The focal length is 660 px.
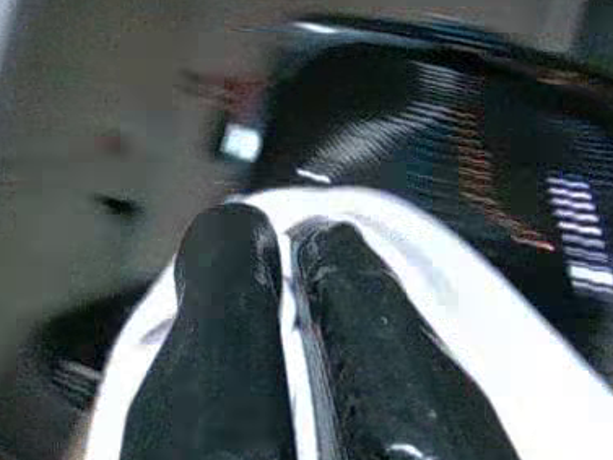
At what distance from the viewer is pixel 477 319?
4.15 inches

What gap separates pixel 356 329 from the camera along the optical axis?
6.8 centimetres

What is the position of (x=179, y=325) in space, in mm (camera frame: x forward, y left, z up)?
(68, 13, -10)

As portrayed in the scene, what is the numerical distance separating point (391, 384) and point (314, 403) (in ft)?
0.040

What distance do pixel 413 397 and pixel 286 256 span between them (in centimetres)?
3.5

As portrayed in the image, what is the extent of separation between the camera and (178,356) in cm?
6.3

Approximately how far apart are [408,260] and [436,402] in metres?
0.047

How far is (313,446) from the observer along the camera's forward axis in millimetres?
69

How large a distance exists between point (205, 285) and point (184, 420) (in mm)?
18

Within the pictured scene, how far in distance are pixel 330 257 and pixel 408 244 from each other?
0.029m

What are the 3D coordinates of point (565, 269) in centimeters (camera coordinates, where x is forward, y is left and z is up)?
(67.8, -24.9, -3.7)

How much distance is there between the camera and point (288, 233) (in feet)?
0.316

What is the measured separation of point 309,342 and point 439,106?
65.4 cm

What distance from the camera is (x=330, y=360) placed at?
6.9cm

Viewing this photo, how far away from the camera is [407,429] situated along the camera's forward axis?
0.059 m

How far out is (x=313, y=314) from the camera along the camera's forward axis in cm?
7.6

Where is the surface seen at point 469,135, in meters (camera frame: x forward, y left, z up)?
(0.695, -0.164, 0.097)

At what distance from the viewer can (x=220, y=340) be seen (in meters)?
0.064
